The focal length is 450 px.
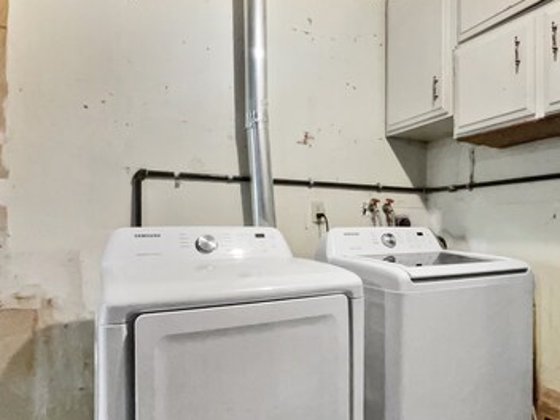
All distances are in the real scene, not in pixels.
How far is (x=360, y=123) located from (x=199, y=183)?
970 millimetres

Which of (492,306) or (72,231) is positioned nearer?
(492,306)

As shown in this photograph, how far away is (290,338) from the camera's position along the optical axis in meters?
1.26

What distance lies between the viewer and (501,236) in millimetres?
2147

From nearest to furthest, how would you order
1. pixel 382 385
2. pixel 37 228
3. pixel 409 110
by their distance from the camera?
pixel 382 385, pixel 37 228, pixel 409 110

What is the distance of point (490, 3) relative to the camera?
192 cm

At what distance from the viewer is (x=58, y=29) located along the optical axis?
215cm

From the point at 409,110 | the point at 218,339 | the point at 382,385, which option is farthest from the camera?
the point at 409,110

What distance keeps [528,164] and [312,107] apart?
3.80 feet

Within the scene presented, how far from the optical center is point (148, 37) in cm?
228

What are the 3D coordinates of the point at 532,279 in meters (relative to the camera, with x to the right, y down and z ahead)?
(1.09, 0.29, 1.75)

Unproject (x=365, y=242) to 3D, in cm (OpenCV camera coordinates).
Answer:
(40, 15, 204)

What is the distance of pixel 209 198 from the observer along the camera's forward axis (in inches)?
90.3

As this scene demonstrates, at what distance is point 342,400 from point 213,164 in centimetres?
137

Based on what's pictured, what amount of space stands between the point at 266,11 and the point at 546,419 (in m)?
2.32

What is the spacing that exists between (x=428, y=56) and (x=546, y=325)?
4.79ft

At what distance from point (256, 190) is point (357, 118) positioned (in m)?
0.82

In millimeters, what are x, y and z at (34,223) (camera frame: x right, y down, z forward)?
(-946, 76, 2032)

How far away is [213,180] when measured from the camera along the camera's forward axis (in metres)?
2.30

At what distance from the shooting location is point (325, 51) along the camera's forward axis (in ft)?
8.43

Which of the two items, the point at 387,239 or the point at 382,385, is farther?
the point at 387,239

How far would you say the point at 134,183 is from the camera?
7.15ft
